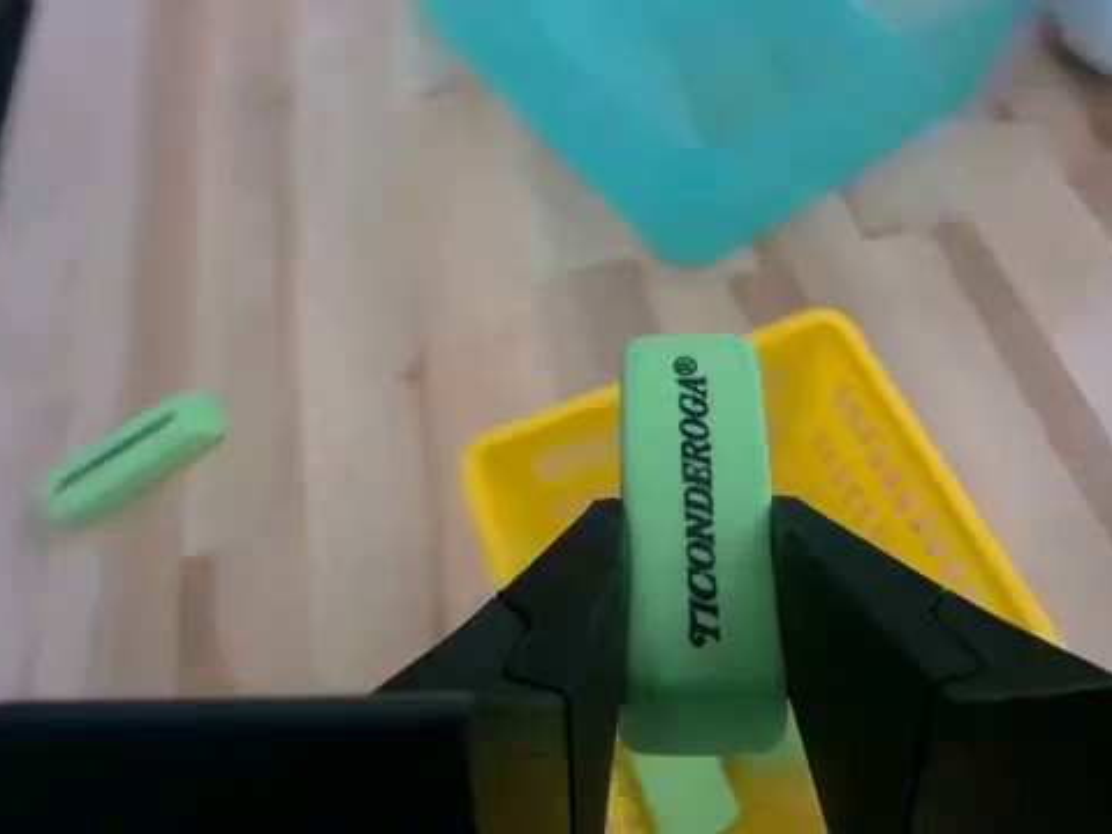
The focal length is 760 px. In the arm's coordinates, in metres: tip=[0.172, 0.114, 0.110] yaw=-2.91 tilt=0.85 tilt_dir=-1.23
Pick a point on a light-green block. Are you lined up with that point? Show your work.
Light-green block: at (700, 538)
Spot straight below the gripper: (709, 540)
Gap right in the picture ≈ -0.001 m
Gap up in the picture ≈ -0.003 m
Picture right, in the arm's axes = (cos(yaw), sin(yaw)) = (cos(-2.91), sin(-2.91)) = (-0.973, -0.230)
Picture up, in the arm's axes = (-sin(yaw), cos(yaw)) = (0.230, -0.973)
Move = gap right × picture right + gap up × picture up = -0.001 × (-0.973, -0.230) + (-0.003) × (0.230, -0.973) = (0.000, 0.003) m
Goal = tip + move = (0.172, 0.114) + (0.000, 0.003) = (0.172, 0.117) m
Distance to move = √(0.000² + 0.003²) = 0.003 m
Lined up (within 0.02 m)? 0.003 < 0.02, so yes
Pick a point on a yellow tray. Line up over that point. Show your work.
Yellow tray: at (920, 510)
Spot straight below the gripper: (709, 540)
Gap right in the picture ≈ 0.052 m
Gap up in the picture ≈ 0.034 m
Picture right, in the arm's axes = (cos(yaw), sin(yaw)) = (cos(-2.91), sin(-2.91)) = (-0.973, -0.230)
Picture up, in the arm's axes = (-sin(yaw), cos(yaw)) = (0.230, -0.973)
Move = gap right × picture right + gap up × picture up = 0.052 × (-0.973, -0.230) + 0.034 × (0.230, -0.973) = (-0.043, -0.045) m
Goal = tip + move = (0.172, 0.114) + (-0.043, -0.045) = (0.129, 0.069) m
Distance to move = √((-0.043)² + (-0.045)²) = 0.062 m
Already lined up (within 0.02 m)? 0.062 ≥ 0.02, so no
